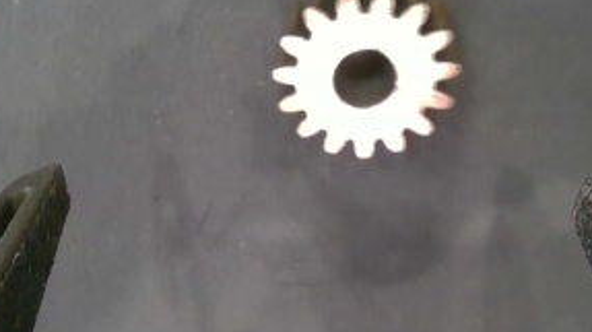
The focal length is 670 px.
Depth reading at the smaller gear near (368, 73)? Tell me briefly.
Its depth is about 0.166 m.
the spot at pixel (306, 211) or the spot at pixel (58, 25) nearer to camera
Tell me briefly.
The spot at pixel (58, 25) is nearer the lens.
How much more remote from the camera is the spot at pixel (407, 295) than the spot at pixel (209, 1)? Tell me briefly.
Estimated 0.049 m.
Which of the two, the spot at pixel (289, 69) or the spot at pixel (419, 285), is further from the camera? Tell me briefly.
The spot at pixel (419, 285) sits farther back.
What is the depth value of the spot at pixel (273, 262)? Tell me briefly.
That's 0.220 m.
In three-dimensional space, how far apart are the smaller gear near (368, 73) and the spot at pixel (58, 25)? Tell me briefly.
About 0.084 m apart.
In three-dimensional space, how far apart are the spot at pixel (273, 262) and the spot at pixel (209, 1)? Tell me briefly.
approx 0.088 m
